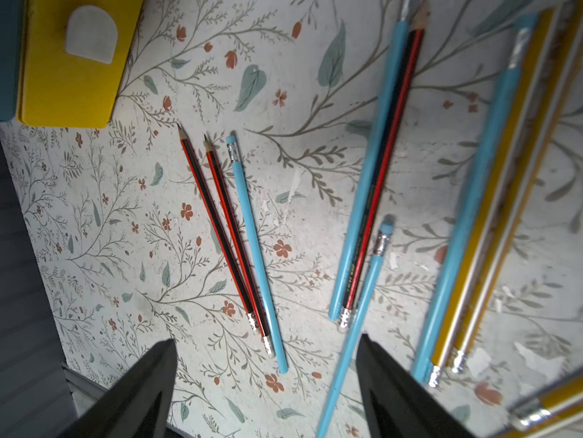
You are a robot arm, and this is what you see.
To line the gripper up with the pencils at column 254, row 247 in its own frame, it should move 0.5 inches left and 0.9 inches down.
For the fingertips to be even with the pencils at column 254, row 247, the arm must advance 4.1 inches.
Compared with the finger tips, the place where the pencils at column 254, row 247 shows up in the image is higher.
